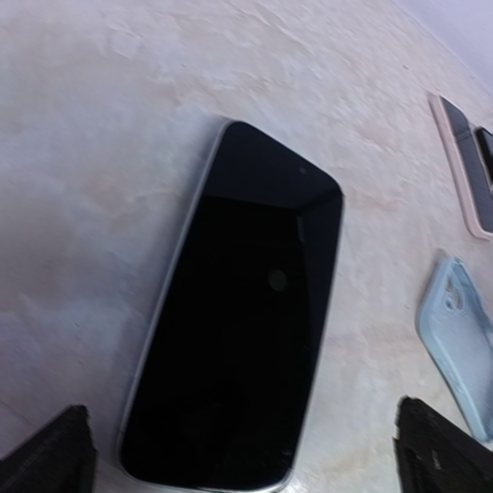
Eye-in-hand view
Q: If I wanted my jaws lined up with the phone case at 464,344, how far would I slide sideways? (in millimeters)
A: right by 163
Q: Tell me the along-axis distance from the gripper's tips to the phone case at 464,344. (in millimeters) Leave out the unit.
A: 106
